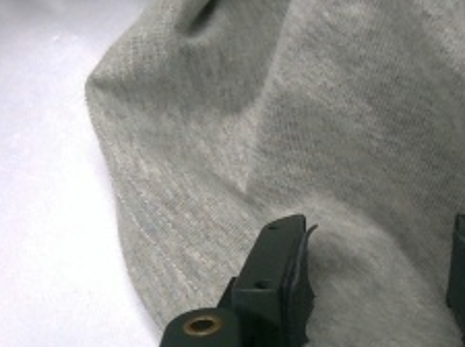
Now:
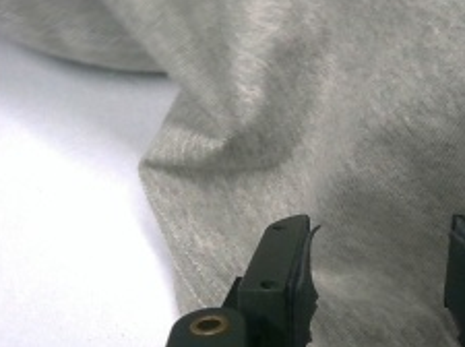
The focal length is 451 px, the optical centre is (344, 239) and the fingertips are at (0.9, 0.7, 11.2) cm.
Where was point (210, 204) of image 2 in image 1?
[160, 133]
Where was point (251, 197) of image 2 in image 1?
[205, 134]
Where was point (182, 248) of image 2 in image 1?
[125, 174]
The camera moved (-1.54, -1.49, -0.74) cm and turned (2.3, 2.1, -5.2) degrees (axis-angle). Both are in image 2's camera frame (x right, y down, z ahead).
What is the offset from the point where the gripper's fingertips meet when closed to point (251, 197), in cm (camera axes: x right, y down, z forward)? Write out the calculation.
In image 1: (205, 134)
Lens distortion: small
With the camera's turn undone = (205, 134) rotated by (-2.3, -2.1, 5.2) degrees = (197, 139)
Shift in y = 139 - 197 = -58 px
Pixels from centre = 139 - 239 = -100 px
Depth = (focal length * move down - pixels from centre * move ahead) / shift = (451 * (-1.49) - (-100) * (-0.74)) / (-58) = (-671.99 - 74) / (-58) = -745.99 / (-58) = 12.9 cm
Right of the camera = (x - centre x) * depth / focal length = (251 - 344) * 12.9 / 451 = -2.7 cm
Down from the camera = (y - centre y) * depth / focal length = (197 - 239) * 12.9 / 451 = -1.2 cm
Offset = (right, down, depth) - fingertips = (-2.7, -1.2, 12.9) - (0.9, 0.7, 11.2) = (-3.6, -1.9, 1.7) cm
Would closing now pinch that exact spot? no
